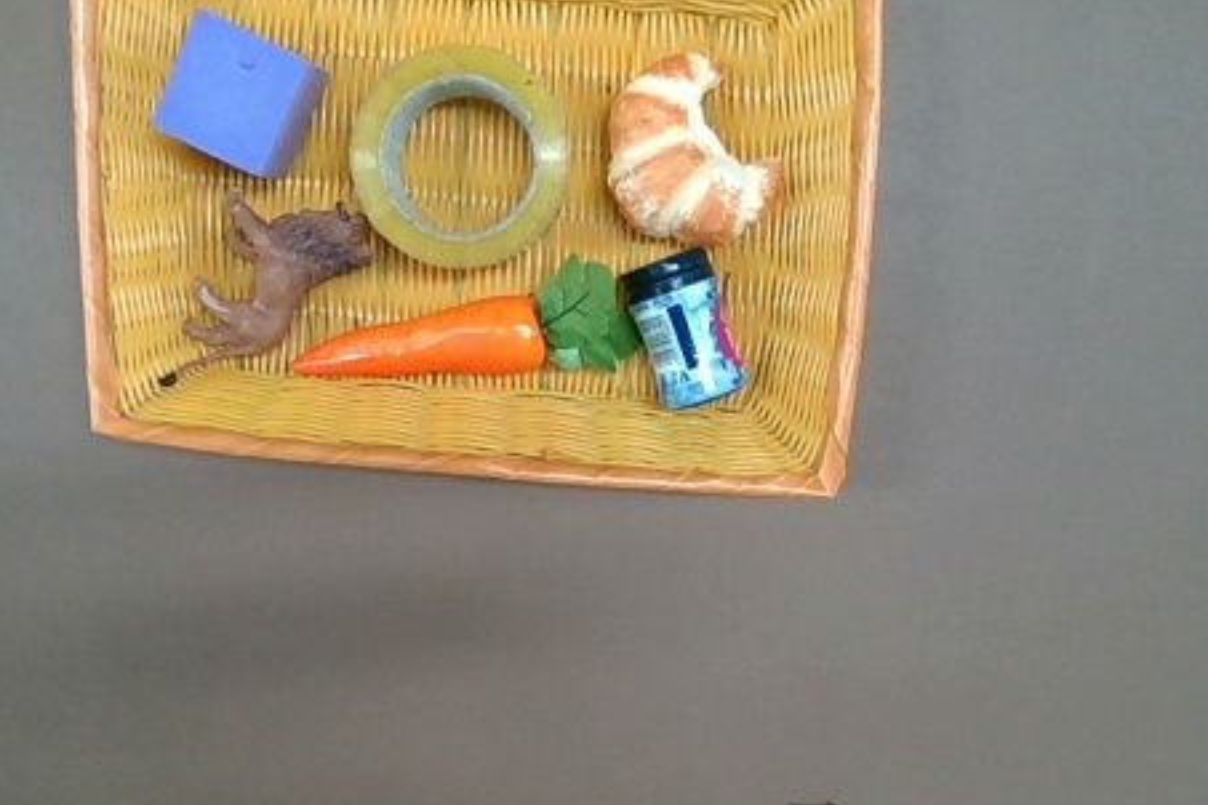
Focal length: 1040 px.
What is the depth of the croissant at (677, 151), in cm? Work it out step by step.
Actual size ~ 9.7 cm
Edge pixels: (630, 84), (737, 237)
Size in the image = sqrt((737 - 630)**2 + (237 - 84)**2) = 187 px
Depth = focal length * actual size / size in the image = 1040 * 9.7 / 187 = 53.9 cm
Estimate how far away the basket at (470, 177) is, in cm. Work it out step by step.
Actual size ~ 39.2 cm
Edge pixels: (79, 150), (869, 205)
Size in the image = sqrt((869 - 79)**2 + (205 - 150)**2) = 792 px
Depth = focal length * actual size / size in the image = 1040 * 39.2 / 792 = 51.5 cm
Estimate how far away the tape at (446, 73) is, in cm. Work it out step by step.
Actual size ~ 11.3 cm
Edge pixels: (460, 46), (460, 267)
Size in the image = 267 - 46 = 221 px
Depth = focal length * actual size / size in the image = 1040 * 11.3 / 221 = 53.2 cm
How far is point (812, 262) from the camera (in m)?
0.549
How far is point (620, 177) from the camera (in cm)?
53.8
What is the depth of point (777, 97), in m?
0.556
